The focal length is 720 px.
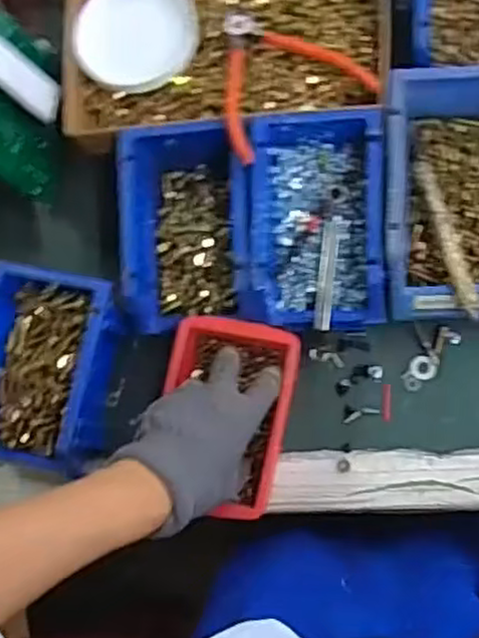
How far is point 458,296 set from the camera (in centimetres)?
53.2

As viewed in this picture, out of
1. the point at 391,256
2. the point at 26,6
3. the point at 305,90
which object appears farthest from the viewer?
the point at 26,6

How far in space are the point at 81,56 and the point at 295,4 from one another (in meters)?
0.18

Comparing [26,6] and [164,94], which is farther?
[26,6]

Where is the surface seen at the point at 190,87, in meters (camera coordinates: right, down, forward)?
(-0.039, -0.191, 0.633)

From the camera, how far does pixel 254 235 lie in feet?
1.87

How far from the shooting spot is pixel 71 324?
62.3cm

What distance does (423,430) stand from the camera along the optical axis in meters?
0.58

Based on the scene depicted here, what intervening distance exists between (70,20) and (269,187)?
8.59 inches

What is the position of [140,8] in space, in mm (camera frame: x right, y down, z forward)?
(-79, -254, 639)

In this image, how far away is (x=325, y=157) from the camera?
0.60m

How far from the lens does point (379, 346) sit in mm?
598

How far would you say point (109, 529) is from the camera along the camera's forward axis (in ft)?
1.45

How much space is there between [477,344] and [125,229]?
298 mm

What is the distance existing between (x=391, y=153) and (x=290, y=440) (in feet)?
0.79

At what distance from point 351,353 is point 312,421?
6.6cm

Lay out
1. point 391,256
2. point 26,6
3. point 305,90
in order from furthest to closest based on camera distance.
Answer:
point 26,6, point 305,90, point 391,256

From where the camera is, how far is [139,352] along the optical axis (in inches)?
25.21

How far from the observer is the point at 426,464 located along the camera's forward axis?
22.25 inches

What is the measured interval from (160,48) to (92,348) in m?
0.26

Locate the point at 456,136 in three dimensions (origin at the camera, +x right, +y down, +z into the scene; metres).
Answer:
(0.179, -0.148, 0.595)

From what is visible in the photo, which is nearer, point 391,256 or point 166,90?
point 391,256
